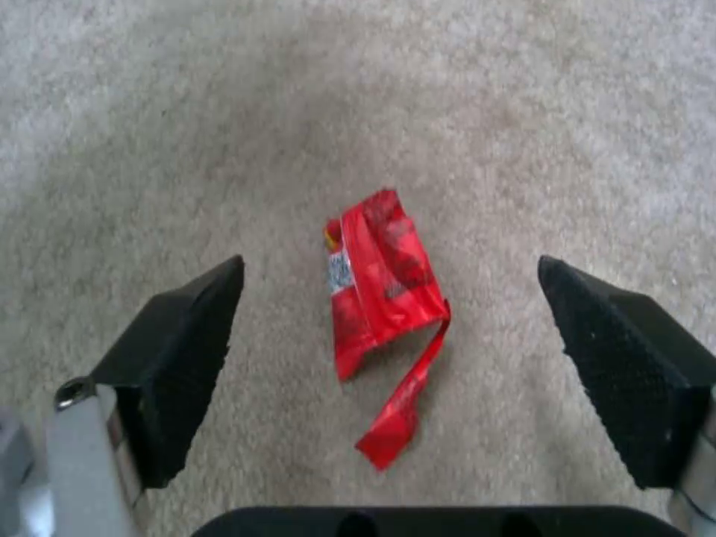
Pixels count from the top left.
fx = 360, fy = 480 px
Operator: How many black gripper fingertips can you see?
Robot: Two fingertips.
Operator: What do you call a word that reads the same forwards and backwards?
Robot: A word that reads the same in both directions is called a palindrome.
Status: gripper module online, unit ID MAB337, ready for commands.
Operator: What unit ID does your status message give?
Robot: The unit ID is MAB337.
Operator: What depth would a depth sensor at the camera report for the spot at <32, 368>, in centimetres? Number only.
Robot: 15.2
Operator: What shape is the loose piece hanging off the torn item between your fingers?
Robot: It is a long, narrow strip that is a bit twisted.
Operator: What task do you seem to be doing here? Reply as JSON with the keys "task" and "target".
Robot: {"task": "picking up litter from the floor", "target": "torn red wrapper"}
